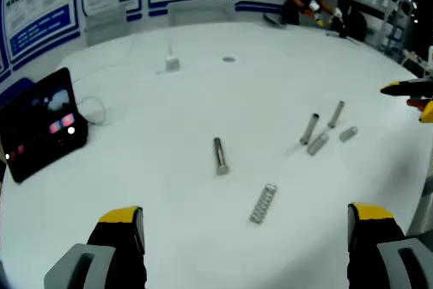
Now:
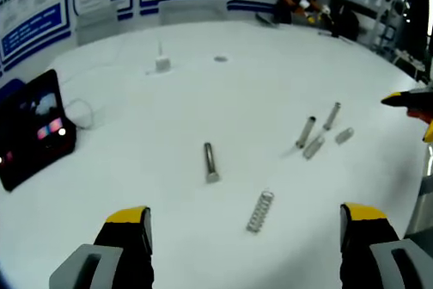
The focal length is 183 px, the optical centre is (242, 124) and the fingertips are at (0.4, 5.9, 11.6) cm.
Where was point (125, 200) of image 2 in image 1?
[130, 196]
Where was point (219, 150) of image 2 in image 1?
[228, 145]
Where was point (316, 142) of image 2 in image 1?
[320, 139]
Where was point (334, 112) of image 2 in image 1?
[338, 110]
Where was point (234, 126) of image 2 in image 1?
[242, 123]
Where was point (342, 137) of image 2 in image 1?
[346, 135]
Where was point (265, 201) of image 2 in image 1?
[269, 194]
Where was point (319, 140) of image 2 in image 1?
[322, 137]
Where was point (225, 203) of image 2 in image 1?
[231, 195]
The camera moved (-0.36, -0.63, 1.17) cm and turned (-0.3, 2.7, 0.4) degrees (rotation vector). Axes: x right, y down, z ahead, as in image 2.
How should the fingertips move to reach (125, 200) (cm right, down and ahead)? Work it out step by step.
Same point in image 1: (130, 196)
Lens distortion: too large to triangulate
Depth by eye ≈ 17.6 cm
Right of the camera ≈ -14.3 cm
Down from the camera ≈ 9.4 cm
Offset = (right, down, depth) - fingertips = (-14.3, 9.4, 17.6) - (0.4, 5.9, 11.6) = (-14.7, 3.5, 6.0) cm
Between the fingers? no
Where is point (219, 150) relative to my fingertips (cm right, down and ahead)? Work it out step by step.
Same point in image 1: (228, 145)
Lens distortion: small
Without the rotation = (228, 145) rotated by (0.3, -2.7, -0.4) degrees = (219, 144)
Shift in y = 144 - 150 = -6 px, too small to triangulate
Depth by eye ≈ 25.9 cm
Right of the camera = (x - centre x) * depth / focal length = (219 - 242) * 25.9 / 183 = -3.3 cm
Down from the camera = (y - centre y) * depth / focal length = (150 - 124) * 25.9 / 183 = 3.7 cm
Offset = (right, down, depth) - fingertips = (-3.3, 3.7, 25.9) - (0.4, 5.9, 11.6) = (-3.7, -2.2, 14.3) cm
Between the fingers? no
